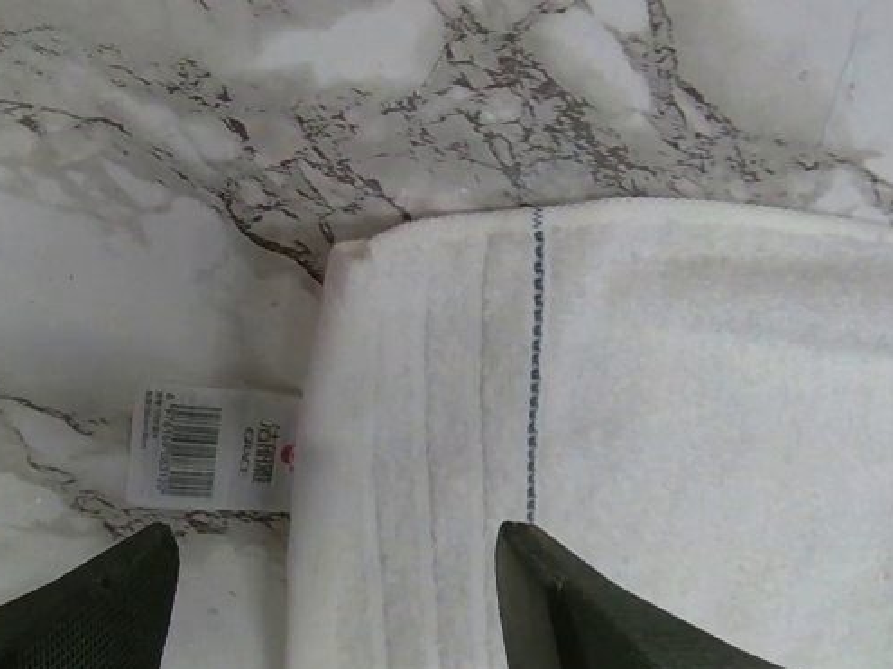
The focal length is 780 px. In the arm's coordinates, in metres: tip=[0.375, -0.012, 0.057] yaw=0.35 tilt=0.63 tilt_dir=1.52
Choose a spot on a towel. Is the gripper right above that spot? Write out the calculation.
Towel: at (794, 406)
Spot straight below the gripper: (291, 468)
Error right in the picture ≈ 0.148 m
Error up in the picture ≈ 0.006 m
Picture right, in the arm's axes = (cos(yaw), sin(yaw)) = (cos(0.35), sin(0.35)) = (0.939, 0.343)
Picture up, in the arm's axes = (-sin(yaw), cos(yaw)) = (-0.343, 0.939)
Move = error right × picture right + error up × picture up = 0.148 × (0.939, 0.343) + 0.006 × (-0.343, 0.939) = (0.137, 0.056) m
New position = tip + move = (0.375, -0.012) + (0.137, 0.056) = (0.512, 0.044) m
Distance to move = √(0.137² + 0.056²) = 0.148 m
Lined up (within 0.02 m)? 0.148 ≥ 0.02, so no
